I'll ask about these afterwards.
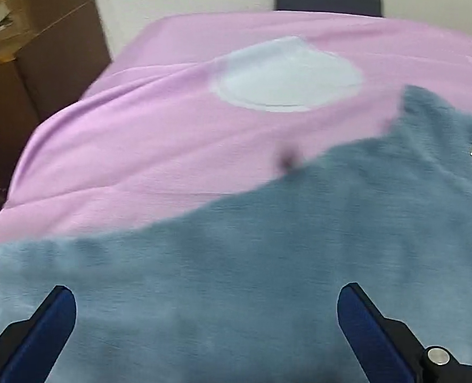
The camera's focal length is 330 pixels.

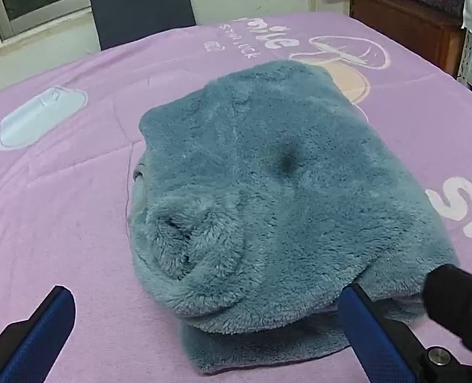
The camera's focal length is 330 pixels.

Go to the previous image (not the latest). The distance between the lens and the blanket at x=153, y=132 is 26 centimeters.
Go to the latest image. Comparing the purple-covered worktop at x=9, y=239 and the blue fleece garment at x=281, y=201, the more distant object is the purple-covered worktop.
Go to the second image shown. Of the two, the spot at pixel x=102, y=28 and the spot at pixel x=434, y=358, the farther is the spot at pixel x=102, y=28.
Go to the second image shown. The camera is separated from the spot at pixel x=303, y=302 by 13 centimeters.
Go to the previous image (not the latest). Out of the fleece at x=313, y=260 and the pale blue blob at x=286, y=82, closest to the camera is the fleece.
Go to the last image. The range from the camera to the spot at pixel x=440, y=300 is 8 centimeters.
